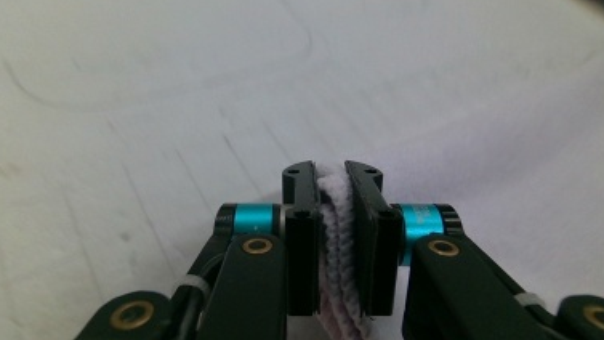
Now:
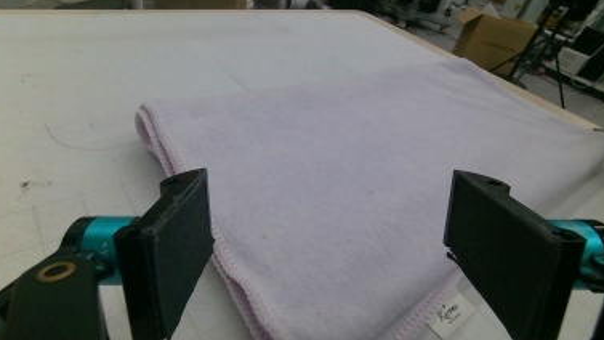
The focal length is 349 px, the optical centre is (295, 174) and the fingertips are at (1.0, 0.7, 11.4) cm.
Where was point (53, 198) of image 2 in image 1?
[21, 194]
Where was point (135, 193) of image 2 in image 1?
[146, 187]
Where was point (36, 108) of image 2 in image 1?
out of view
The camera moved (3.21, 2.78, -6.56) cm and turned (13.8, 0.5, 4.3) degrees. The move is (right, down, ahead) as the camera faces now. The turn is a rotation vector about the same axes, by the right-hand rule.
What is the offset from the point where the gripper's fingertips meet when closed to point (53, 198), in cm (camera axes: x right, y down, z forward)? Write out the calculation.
In image 1: (21, 194)
Lens distortion: small
With the camera's turn undone = (21, 194) rotated by (-13.8, -0.5, -4.3) degrees = (7, 304)
Disparity in y = 304 − 198 = 106 px
Pixels from centre = 304 − 174 = 130 px
Depth = (focal length × move down − pixels from centre × move ahead) / disparity = (349 × 2.78 − 130 × (-6.56)) / 106 = (970.22 − (-852.8)) / 106 = 1823.02 / 106 = 17.2 cm
Right of the camera = (x − centre x) × depth / focal length = (53 − 295) × 17.2 / 349 = -11.9 cm
Down from the camera = (y − centre y) × depth / focal length = (198 − 174) × 17.2 / 349 = 1.2 cm
Offset = (right, down, depth) − fingertips = (-11.9, 1.2, 17.2) − (1.0, 0.7, 11.4) = (-12.9, 0.5, 5.8) cm
If I closed now, would that point be between the fingertips? no
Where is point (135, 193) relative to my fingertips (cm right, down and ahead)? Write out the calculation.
In image 1: (146, 187)
Lens distortion: small
With the camera's turn undone = (146, 187) rotated by (-13.8, -0.5, -4.3) degrees = (141, 286)
Disparity in y = 286 − 193 = 93 px
Pixels from centre = 286 − 174 = 112 px
Depth = (focal length × move down − pixels from centre × move ahead) / disparity = (349 × 2.78 − 112 × (-6.56)) / 93 = (970.22 − (-734.72)) / 93 = 1704.94 / 93 = 18.3 cm
Right of the camera = (x − centre x) × depth / focal length = (135 − 295) × 18.3 / 349 = -8.4 cm
Down from the camera = (y − centre y) × depth / focal length = (193 − 174) × 18.3 / 349 = 1.0 cm
Offset = (right, down, depth) − fingertips = (-8.4, 1.0, 18.3) − (1.0, 0.7, 11.4) = (-9.4, 0.3, 6.9) cm
If I closed now, would that point be between the fingertips? no
